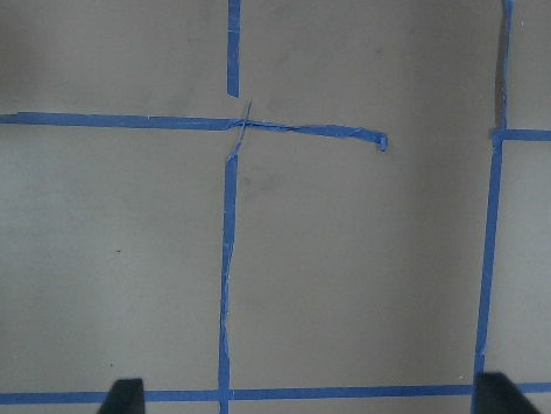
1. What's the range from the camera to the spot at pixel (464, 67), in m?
0.473
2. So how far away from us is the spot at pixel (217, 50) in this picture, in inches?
17.5
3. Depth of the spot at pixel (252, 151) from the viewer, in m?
0.460
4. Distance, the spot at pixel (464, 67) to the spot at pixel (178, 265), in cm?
30.2
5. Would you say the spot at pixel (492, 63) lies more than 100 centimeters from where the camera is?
no
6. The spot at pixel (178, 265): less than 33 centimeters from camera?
no
